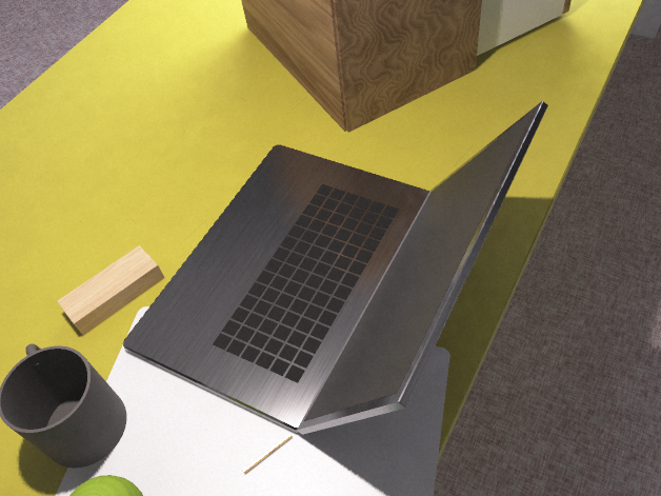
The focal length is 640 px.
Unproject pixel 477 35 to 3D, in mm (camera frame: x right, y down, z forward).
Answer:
(213, -308, 934)

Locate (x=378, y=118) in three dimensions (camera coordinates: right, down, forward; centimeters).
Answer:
(7.0, -18.9, 94.2)

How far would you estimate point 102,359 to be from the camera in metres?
0.74

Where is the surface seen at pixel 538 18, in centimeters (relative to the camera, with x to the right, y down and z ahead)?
(32.6, -35.9, 100.6)

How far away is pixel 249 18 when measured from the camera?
1.07m

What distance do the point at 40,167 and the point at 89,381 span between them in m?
0.46

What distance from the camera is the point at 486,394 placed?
1317mm

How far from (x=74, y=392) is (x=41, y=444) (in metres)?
0.10

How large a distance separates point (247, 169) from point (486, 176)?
1.247 ft

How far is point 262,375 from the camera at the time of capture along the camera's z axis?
2.288 feet

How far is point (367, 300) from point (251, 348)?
0.468ft

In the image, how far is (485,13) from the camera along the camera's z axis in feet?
3.07

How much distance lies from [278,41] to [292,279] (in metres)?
0.43

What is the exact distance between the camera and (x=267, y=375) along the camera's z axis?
69.7 cm

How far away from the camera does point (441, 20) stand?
2.876ft

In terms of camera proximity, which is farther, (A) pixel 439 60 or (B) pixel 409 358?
(A) pixel 439 60

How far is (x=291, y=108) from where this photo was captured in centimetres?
97.3

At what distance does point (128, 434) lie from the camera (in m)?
0.69

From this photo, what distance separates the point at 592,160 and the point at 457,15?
0.94m
